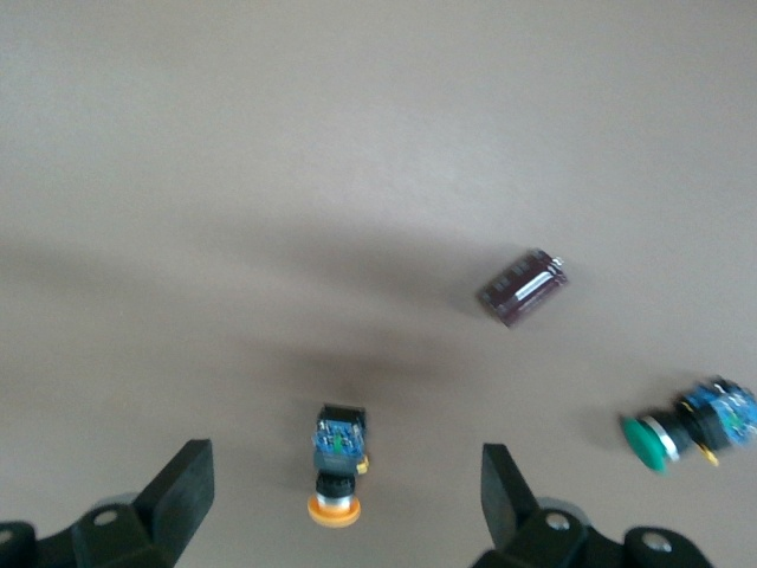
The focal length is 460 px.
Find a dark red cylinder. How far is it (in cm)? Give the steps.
Pixel: (523, 285)
Endpoints: (488, 312), (556, 258)
Span in the image = √((556 − 488)² + (312 − 258)²) = 87 px
Real span ≈ 5.7 cm
Depth = focal length × real span / span in the image = 460 × 5.7 / 87 = 30.1 cm
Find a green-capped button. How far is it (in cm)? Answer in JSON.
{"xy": [691, 424], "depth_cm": 30.8}
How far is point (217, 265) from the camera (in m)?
0.339
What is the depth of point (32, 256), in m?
0.350
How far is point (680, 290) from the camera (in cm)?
31.6
